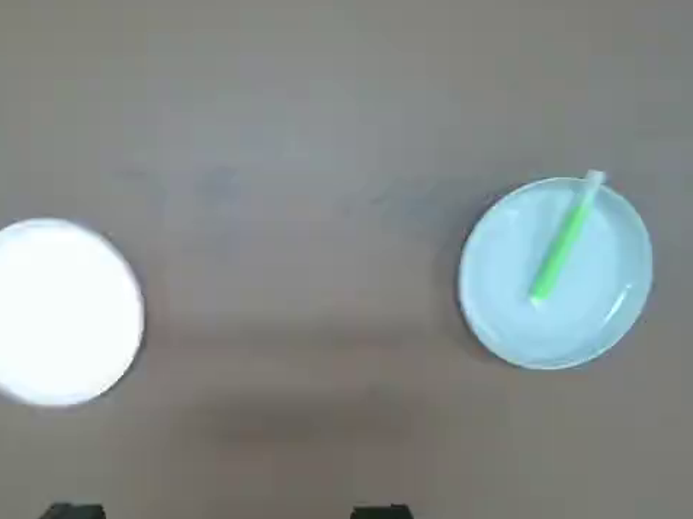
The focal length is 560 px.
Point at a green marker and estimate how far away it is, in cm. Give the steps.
Location: (568, 233)
Edge pixels: (534, 302), (598, 171)
Apparent span = √((598 - 534)² + (302 - 171)²) = 146 px
Real span ≈ 13.3 cm
Distance from the camera = focal length · real span / apparent span = 560 · 13.3 / 146 = 51.0 cm
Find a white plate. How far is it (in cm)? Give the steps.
Location: (597, 301)
Edge pixels: (459, 273), (651, 273)
Apparent span = 651 - 459 = 192 px
Real span ≈ 18.9 cm
Distance from the camera = focal length · real span / apparent span = 560 · 18.9 / 192 = 55.1 cm
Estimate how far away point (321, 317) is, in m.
0.569
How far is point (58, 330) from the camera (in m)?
0.563
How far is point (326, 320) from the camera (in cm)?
56.9
